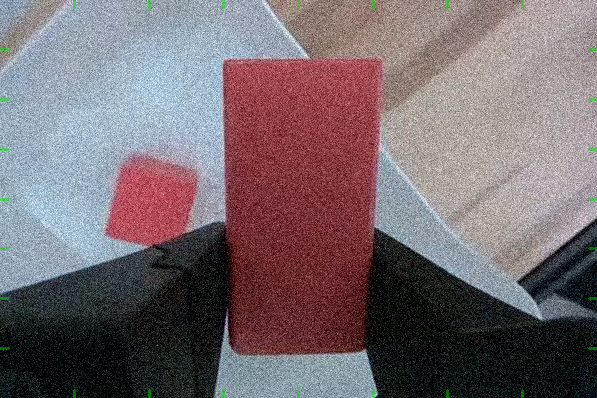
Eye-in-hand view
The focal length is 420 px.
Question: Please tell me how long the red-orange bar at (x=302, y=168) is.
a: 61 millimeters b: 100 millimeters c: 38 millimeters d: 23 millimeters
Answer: a

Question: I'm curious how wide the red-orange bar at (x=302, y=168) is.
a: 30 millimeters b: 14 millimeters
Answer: a

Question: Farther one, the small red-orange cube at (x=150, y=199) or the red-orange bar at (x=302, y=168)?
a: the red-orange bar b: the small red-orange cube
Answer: b

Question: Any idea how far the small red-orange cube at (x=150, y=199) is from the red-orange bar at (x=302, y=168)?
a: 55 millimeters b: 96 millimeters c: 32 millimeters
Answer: b

